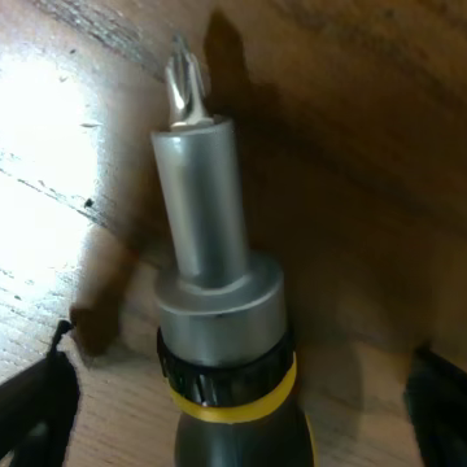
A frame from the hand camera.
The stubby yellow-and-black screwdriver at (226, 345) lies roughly 0.034 m from the fingertips.
